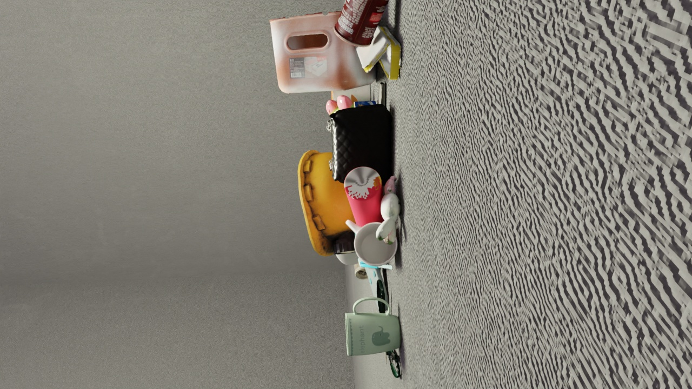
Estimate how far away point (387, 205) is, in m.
0.870
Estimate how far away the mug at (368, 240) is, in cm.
96.7
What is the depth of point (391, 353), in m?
1.057
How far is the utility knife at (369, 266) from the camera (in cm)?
111.9
